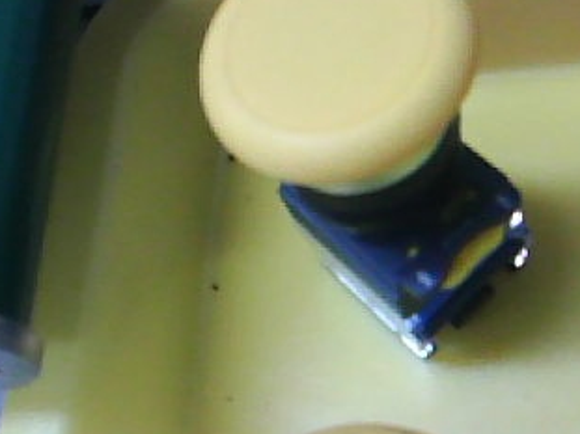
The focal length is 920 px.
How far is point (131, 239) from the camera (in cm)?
18.2
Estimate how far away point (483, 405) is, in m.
0.177
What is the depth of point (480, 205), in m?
0.147
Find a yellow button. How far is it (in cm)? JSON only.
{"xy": [338, 51], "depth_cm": 12.0}
